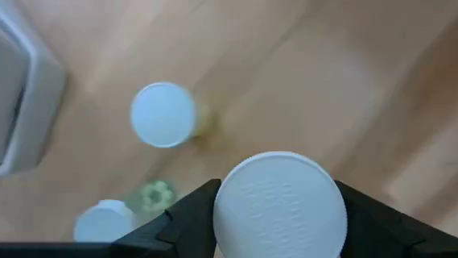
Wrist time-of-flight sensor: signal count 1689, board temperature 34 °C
1. Depth reading at the white cap near (x=162, y=114) (millimeters)?
It's 105 millimetres away.
2. Measure the width of the white cap near (x=162, y=114) from the image. Report lengths in millimeters.
27 millimetres or so.
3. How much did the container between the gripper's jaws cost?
The photo doesn't show what it cost, so I can't tell.
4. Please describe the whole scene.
The camera looks down at a light wooden surface, with black gripper jaws along the bottom edge around a container with a white lid. Two more round white caps are further left, one of them near a small translucent green piece. Part of a pale grey object shows at the upper left.
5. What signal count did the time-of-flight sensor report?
1689
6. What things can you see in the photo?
Containers with white caps, a small green piece, a pale grey object, black gripper jaws, a wooden surface
